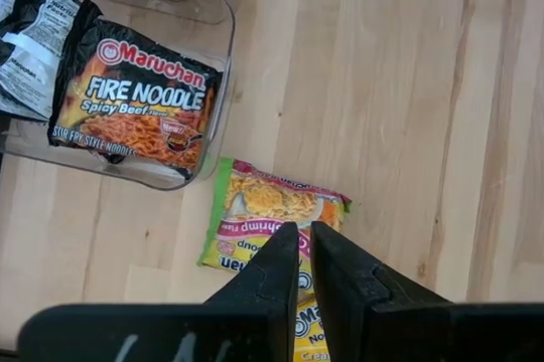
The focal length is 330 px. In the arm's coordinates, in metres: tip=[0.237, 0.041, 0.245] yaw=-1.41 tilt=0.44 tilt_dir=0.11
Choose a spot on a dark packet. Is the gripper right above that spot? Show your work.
Dark packet: pixel (138, 101)
Where the gripper would land: (282, 223)
Error right in the picture ≈ -0.134 m
Error up in the picture ≈ 0.114 m
Picture right, in the arm's axes = (cos(yaw), sin(yaw)) = (cos(-1.41), sin(-1.41)) = (0.160, -0.987)
Picture up, in the arm's axes = (-sin(yaw), cos(yaw)) = (0.987, 0.160)
Move = error right × picture right + error up × picture up = -0.134 × (0.160, -0.987) + 0.114 × (0.987, 0.160) = (0.091, 0.150) m
Goal = tip + move = (0.237, 0.041) + (0.091, 0.150) = (0.328, 0.191) m
Distance to move = √(0.091² + 0.150²) = 0.175 m
Lined up (within 0.02 m)? 0.175 ≥ 0.02, so no
